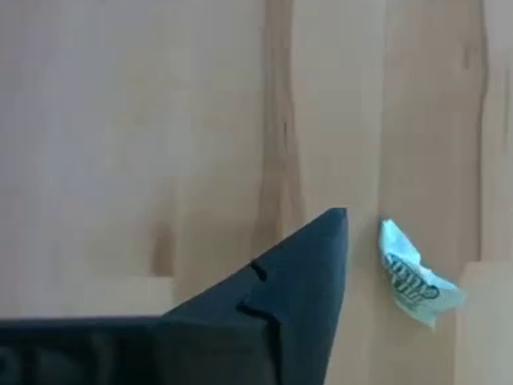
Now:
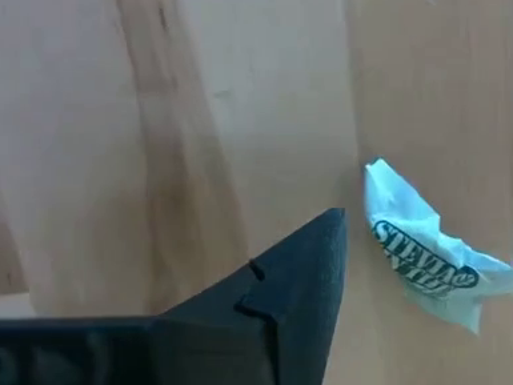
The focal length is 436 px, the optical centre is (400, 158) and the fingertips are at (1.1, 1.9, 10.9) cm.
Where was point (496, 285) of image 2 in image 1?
[448, 298]
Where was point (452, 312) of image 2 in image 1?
[421, 315]
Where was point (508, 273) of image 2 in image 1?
[455, 291]
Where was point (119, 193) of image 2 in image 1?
[239, 221]
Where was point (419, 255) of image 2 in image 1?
[408, 275]
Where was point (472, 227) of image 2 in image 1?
[436, 264]
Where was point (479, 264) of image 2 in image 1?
[440, 284]
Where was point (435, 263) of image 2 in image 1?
[416, 280]
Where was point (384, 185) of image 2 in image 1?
[391, 233]
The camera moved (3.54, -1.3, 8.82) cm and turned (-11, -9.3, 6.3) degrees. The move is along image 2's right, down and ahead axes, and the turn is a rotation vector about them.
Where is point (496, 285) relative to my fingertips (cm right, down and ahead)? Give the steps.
Same point in image 1: (448, 298)
Lens distortion: small
With the camera's turn undone = (448, 298) rotated by (11, 9.3, -6.3) degrees = (529, 203)
Disparity in y = 203 - 285 = -82 px
Pixels from centre = 203 - 158 = 45 px
Depth = (focal length * move down - pixels from centre * move ahead) / disparity = (436 * (-1.3) - 45 * 8.82) / (-82) = (-566.8 - 396.9) / (-82) = -963.7 / (-82) = 11.8 cm
Right of the camera = (x - centre x) * depth / focal length = (496 - 400) * 11.8 / 436 = 2.6 cm
Down from the camera = (y - centre y) * depth / focal length = (285 - 158) * 11.8 / 436 = 3.4 cm
From the fingertips = (right, down, depth) - fingertips = (2.6, 3.4, 11.8) - (1.1, 1.9, 10.9) = (1.5, 1.5, 0.9) cm
Is that point where the fingertips would close? no
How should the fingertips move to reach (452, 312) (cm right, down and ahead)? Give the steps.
Same point in image 1: (421, 315)
Lens distortion: small
With the camera's turn undone = (421, 315) rotated by (11, 9.3, -6.3) degrees = (503, 221)
Disparity in y = 221 - 312 = -91 px
Pixels from centre = 221 - 158 = 63 px
Depth = (focal length * move down - pixels from centre * move ahead) / disparity = (436 * (-1.3) - 63 * 8.82) / (-91) = (-566.8 - 555.66) / (-91) = -1122.46 / (-91) = 12.3 cm
Right of the camera = (x - centre x) * depth / focal length = (452 - 400) * 12.3 / 436 = 1.5 cm
Down from the camera = (y - centre y) * depth / focal length = (312 - 158) * 12.3 / 436 = 4.3 cm
From the fingertips = (right, down, depth) - fingertips = (1.5, 4.3, 12.3) - (1.1, 1.9, 10.9) = (0.4, 2.4, 1.4) cm
Is that point where the fingertips would close? no
